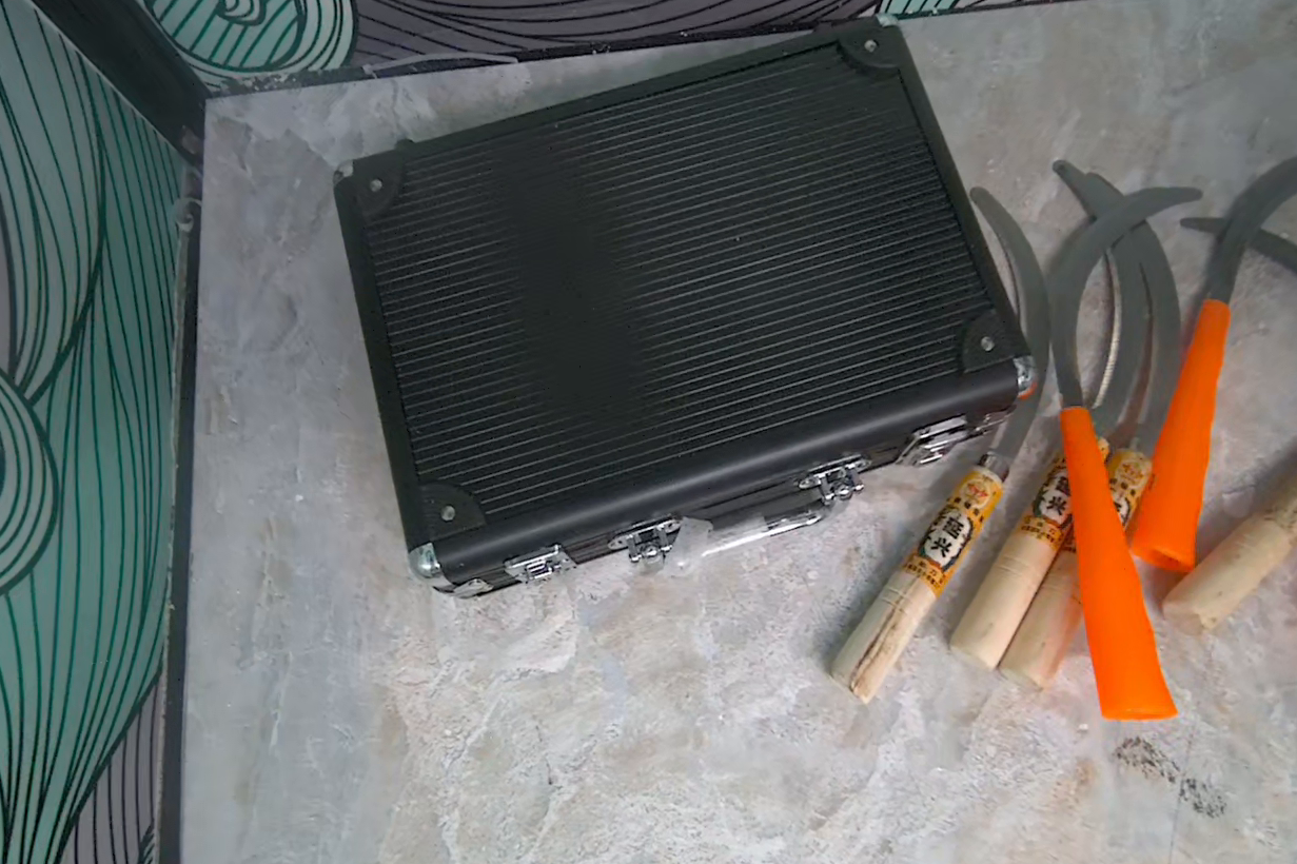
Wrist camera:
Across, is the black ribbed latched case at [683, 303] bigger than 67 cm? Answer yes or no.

No.

